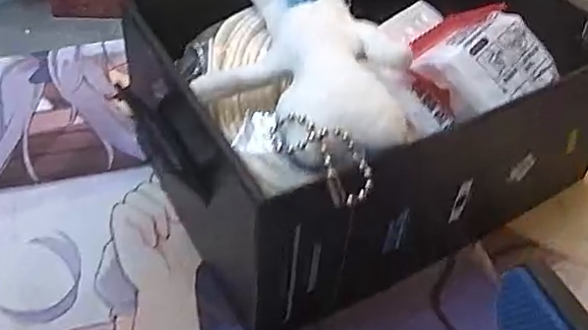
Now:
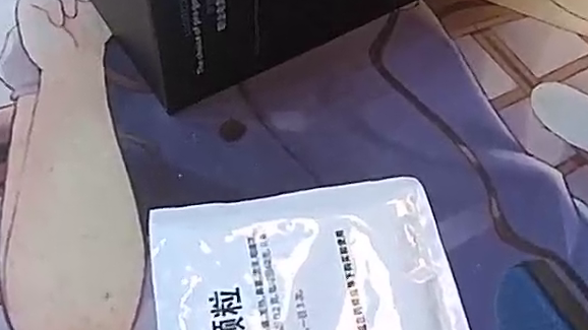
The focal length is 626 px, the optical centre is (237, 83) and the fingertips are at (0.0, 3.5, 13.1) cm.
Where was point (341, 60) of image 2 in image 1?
[405, 304]
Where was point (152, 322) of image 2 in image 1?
out of view
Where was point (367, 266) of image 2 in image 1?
out of view
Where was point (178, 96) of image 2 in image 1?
out of view
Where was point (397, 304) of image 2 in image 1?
out of view
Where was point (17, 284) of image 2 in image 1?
out of view
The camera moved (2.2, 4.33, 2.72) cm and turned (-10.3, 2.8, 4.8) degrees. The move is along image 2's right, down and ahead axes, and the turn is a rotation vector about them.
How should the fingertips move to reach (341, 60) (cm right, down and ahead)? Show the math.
Match in image 1: (405, 304)
Lens distortion: too large to triangulate
Depth ~ 19.7 cm
Right of the camera = (x - centre x) * depth / focal length = (341 - 237) * 19.7 / 626 = 3.3 cm
Down from the camera = (y - centre y) * depth / focal length = (60 - 83) * 19.7 / 626 = -0.7 cm
Offset = (right, down, depth) - fingertips = (3.3, -0.7, 19.7) - (0.0, 3.5, 13.1) = (3.3, -4.2, 6.6) cm
Between the fingers? no
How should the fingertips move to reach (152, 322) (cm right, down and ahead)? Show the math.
Match in image 1: out of view, so can't triangulate
Depth ~ 14.0 cm
Right of the camera ~ -2.0 cm
Down from the camera ~ 5.7 cm
Offset = (right, down, depth) - fingertips = (-2.0, 5.7, 14.0) - (0.0, 3.5, 13.1) = (-2.0, 2.2, 0.9) cm
Between the fingers? no
